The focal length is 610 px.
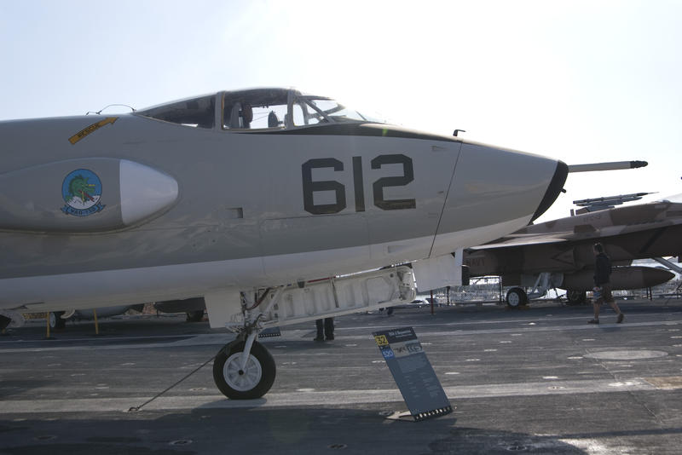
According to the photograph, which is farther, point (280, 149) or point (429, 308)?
point (429, 308)

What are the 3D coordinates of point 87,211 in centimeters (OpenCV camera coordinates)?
(-258, -16, 620)

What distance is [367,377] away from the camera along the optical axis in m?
8.83

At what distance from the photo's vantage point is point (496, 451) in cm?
461

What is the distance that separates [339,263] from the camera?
21.2 feet

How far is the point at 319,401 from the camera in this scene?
716 centimetres

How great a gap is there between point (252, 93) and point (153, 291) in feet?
8.10

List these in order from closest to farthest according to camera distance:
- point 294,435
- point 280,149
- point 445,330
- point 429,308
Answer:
1. point 294,435
2. point 280,149
3. point 445,330
4. point 429,308

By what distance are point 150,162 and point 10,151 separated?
5.15 ft

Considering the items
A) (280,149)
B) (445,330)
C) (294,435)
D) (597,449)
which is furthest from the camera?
(445,330)

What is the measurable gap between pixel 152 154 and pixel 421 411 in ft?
12.8

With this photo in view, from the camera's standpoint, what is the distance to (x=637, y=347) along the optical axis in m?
10.4

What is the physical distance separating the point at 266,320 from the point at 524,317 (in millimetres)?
14395

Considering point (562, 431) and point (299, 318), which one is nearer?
point (562, 431)

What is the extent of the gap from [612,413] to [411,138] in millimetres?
3299

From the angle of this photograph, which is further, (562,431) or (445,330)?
(445,330)

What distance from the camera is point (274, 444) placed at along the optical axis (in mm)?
5176

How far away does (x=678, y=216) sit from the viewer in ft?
74.8

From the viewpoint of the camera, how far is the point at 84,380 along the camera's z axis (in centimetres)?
1013

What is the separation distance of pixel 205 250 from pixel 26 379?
6.23 metres

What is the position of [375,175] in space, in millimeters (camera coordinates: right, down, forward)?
(354, -538, 6246)

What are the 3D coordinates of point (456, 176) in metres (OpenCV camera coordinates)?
(1.18, -0.52, 6.20)

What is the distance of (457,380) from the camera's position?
8.18 metres
